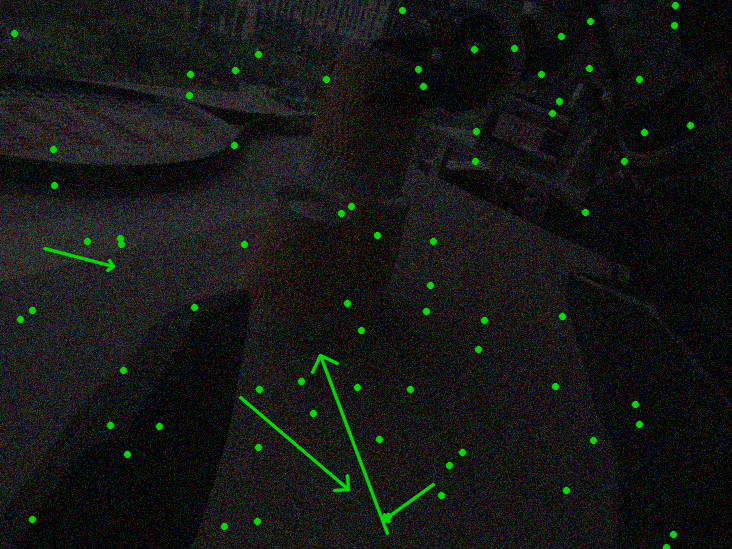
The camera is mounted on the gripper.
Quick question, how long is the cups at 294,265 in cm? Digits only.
10.0

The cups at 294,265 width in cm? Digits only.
5.9

